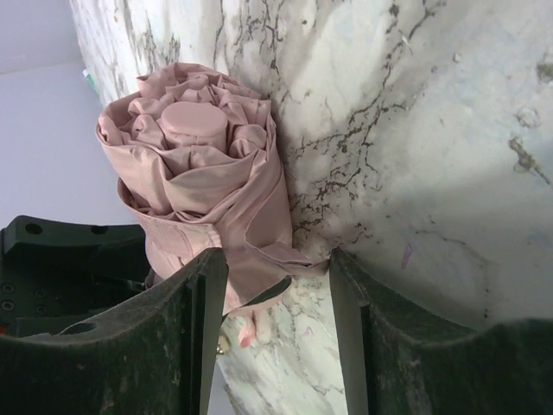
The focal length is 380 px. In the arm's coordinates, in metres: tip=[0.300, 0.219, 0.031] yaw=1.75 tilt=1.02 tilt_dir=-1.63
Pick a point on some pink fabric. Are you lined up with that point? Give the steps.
Pink fabric: at (187, 131)
Going straight down, the gripper lands at: (291, 251)
Offset right in the picture ≈ -0.026 m
Offset up in the picture ≈ 0.049 m
Picture right, in the arm's axes = (cos(yaw), sin(yaw)) = (cos(1.75), sin(1.75)) = (-0.178, 0.984)
Picture up, in the arm's axes = (-sin(yaw), cos(yaw)) = (-0.984, -0.178)
Move = offset right × picture right + offset up × picture up = -0.026 × (-0.178, 0.984) + 0.049 × (-0.984, -0.178) = (-0.044, -0.034) m
Target = tip + move = (0.300, 0.219) + (-0.044, -0.034) = (0.256, 0.185) m
Distance to move = √((-0.044)² + (-0.034)²) = 0.056 m
Lined up (within 0.02 m)? 0.056 ≥ 0.02, so no
